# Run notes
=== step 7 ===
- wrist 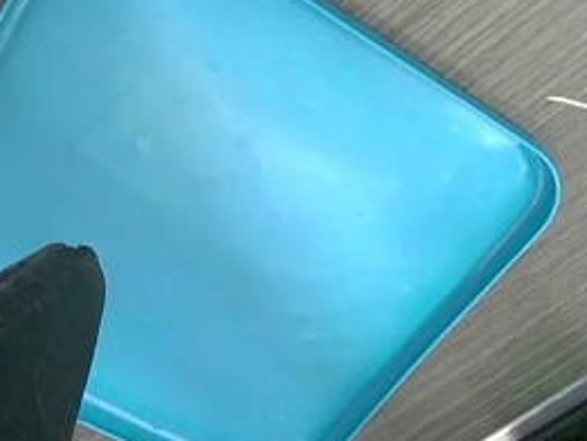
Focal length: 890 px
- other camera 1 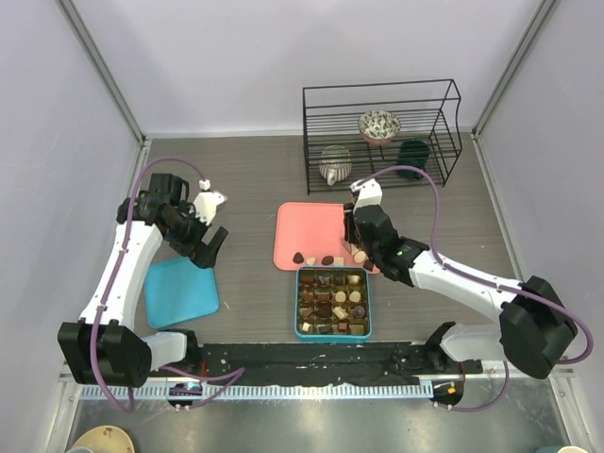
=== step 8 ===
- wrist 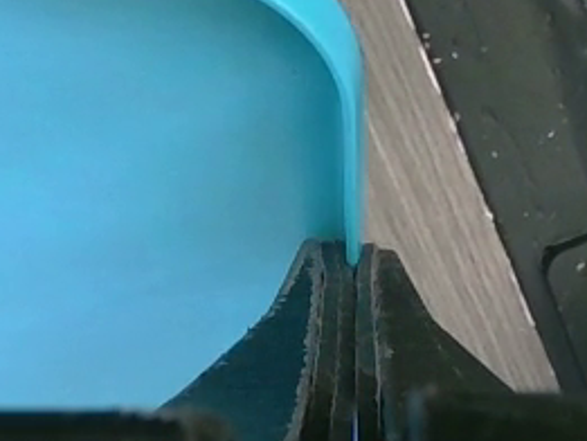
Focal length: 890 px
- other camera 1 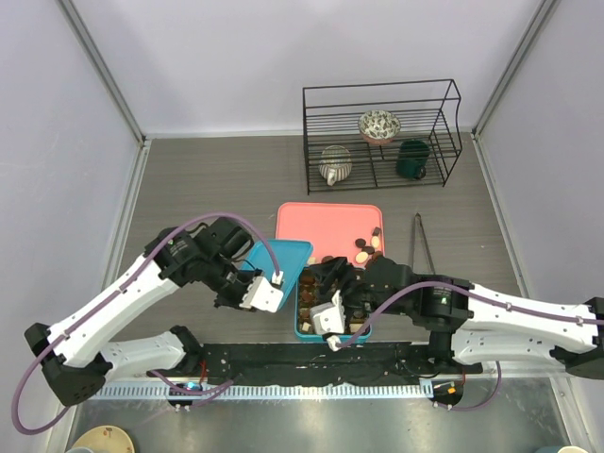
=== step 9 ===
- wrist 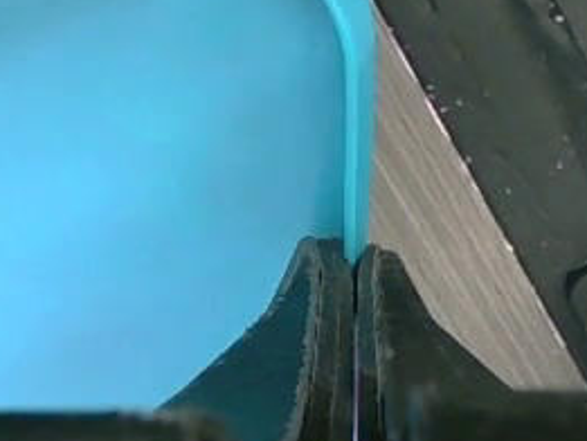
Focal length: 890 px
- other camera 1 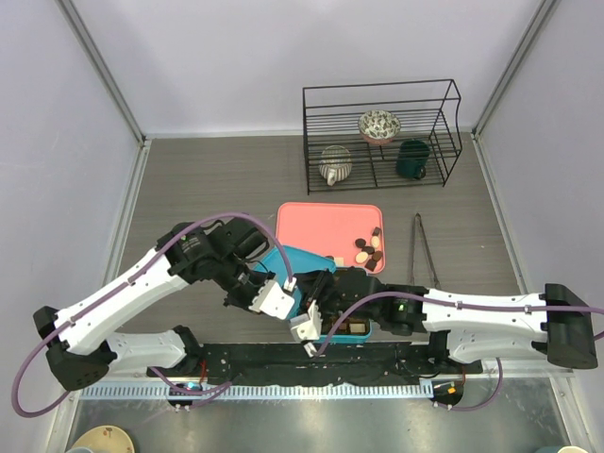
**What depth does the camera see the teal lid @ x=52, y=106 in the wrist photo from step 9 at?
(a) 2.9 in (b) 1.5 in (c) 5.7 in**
(c) 5.7 in

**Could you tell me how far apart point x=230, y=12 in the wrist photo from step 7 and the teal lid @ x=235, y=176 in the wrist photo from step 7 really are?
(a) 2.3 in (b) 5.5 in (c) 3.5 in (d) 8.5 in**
(a) 2.3 in

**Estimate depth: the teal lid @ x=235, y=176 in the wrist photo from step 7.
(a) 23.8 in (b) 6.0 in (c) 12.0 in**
(c) 12.0 in

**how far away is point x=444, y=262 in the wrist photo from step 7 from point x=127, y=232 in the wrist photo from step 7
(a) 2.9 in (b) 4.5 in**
(b) 4.5 in

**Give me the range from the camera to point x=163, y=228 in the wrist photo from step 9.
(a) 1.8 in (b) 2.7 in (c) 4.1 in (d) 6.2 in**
(d) 6.2 in

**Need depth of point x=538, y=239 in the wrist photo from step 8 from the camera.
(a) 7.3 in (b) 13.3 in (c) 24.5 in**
(b) 13.3 in

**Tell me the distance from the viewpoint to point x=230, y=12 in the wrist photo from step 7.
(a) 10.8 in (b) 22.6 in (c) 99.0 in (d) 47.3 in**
(a) 10.8 in

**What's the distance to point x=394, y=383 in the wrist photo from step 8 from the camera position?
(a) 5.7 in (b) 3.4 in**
(b) 3.4 in

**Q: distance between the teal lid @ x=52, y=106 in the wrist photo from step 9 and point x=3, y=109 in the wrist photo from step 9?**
0.4 in

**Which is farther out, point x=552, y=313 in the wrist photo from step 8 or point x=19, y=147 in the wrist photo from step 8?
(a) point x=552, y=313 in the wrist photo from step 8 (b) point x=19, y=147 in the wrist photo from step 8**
(a) point x=552, y=313 in the wrist photo from step 8

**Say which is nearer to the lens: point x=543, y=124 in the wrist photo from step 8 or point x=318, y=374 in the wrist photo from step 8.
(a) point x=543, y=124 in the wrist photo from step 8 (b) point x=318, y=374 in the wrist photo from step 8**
(b) point x=318, y=374 in the wrist photo from step 8

